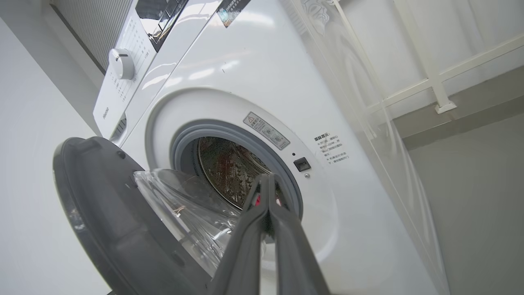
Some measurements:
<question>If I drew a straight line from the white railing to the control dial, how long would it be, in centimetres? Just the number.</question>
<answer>107.9</answer>
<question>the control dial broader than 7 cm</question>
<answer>No.</answer>
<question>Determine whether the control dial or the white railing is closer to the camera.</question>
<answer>control dial</answer>
